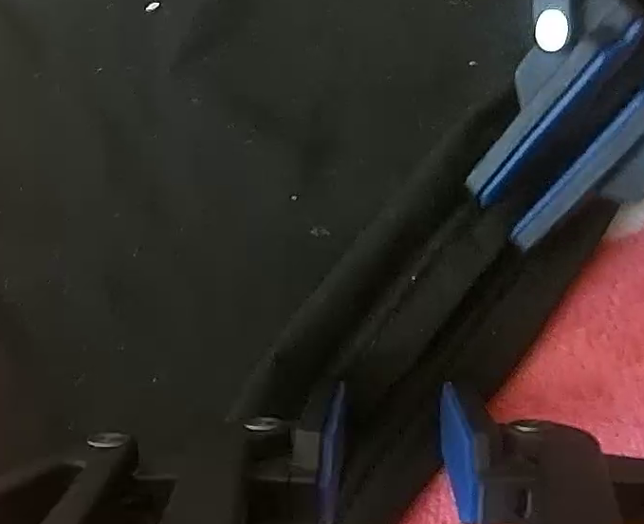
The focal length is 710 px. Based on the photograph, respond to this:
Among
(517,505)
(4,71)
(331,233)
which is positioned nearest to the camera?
(517,505)

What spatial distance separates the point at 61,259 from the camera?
0.197 m

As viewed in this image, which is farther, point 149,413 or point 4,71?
point 4,71

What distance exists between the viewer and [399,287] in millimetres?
173

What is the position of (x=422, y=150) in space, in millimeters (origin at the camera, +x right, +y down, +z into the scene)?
(27, -30, 190)

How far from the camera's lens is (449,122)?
0.633 feet

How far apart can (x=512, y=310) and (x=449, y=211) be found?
0.100 feet

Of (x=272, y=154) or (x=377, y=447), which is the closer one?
(x=377, y=447)

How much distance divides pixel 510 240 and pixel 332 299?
46 mm

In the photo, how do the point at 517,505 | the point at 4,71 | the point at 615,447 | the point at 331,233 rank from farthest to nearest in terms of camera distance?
the point at 4,71 → the point at 331,233 → the point at 615,447 → the point at 517,505

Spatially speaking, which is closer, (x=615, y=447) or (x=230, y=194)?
(x=615, y=447)

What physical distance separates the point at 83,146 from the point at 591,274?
6.16 inches

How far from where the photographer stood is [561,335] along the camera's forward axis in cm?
16.5

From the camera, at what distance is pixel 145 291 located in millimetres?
188

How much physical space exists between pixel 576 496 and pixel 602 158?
0.239ft

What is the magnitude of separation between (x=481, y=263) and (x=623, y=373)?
0.044 meters

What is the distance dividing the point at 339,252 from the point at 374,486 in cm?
5.9

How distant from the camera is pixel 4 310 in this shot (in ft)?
0.629

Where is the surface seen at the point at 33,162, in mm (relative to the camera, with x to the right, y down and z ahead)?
(-95, -31, 217)

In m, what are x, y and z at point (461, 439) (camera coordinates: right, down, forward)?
(0.023, 0.030, 0.115)

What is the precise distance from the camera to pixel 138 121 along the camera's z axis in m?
0.217

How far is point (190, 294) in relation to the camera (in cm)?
18.5

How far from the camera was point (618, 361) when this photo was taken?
160mm
